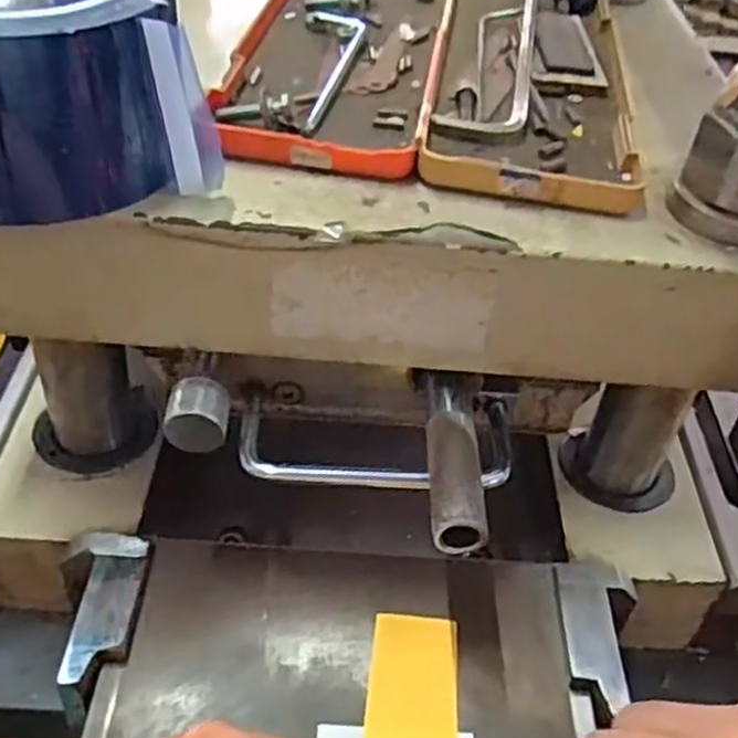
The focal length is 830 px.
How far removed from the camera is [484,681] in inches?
13.20

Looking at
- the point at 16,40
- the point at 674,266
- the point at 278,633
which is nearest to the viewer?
the point at 16,40

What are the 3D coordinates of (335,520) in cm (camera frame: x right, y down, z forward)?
(-1.7, 7.7, 41.6)

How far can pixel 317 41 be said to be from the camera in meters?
0.409

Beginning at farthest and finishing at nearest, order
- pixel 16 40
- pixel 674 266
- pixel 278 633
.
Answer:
pixel 278 633, pixel 674 266, pixel 16 40

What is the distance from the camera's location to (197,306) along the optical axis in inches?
12.56

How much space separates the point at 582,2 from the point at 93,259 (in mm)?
318

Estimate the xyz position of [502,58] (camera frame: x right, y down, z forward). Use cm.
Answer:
(6.5, -15.2, 40.8)

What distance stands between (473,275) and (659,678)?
9.72 inches

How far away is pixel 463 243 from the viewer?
0.976 ft

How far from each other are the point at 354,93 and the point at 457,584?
22.4 cm

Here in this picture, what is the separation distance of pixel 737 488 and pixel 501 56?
0.812 ft

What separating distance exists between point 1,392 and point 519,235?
284mm

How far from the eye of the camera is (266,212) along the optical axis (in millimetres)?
301

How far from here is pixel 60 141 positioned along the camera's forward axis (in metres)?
0.295

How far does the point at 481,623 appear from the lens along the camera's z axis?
35.6 cm

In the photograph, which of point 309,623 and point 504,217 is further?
point 309,623

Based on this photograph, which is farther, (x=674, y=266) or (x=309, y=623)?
(x=309, y=623)

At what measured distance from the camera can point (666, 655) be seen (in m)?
0.421

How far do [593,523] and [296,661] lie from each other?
16.2cm

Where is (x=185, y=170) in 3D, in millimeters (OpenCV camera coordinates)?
(-65, -70, 296)

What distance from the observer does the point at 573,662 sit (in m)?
0.337

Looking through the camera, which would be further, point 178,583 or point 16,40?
point 178,583
